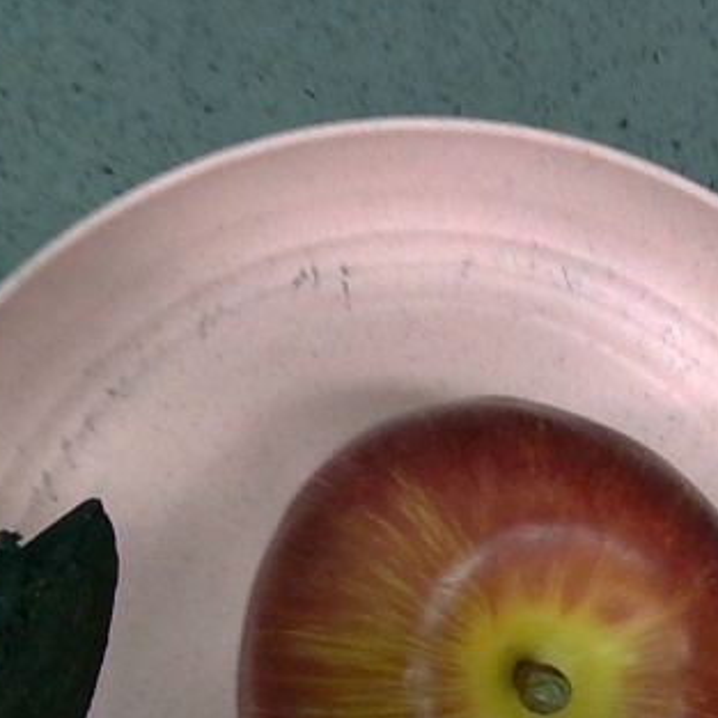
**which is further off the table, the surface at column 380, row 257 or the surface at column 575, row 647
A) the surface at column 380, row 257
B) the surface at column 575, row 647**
B) the surface at column 575, row 647

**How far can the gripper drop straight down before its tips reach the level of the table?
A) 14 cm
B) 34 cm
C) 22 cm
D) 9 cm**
D) 9 cm

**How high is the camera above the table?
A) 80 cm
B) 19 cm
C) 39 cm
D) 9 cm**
B) 19 cm

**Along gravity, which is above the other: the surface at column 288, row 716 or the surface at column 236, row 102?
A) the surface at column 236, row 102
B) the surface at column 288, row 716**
B) the surface at column 288, row 716

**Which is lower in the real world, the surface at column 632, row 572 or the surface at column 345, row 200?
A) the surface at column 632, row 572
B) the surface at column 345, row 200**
B) the surface at column 345, row 200

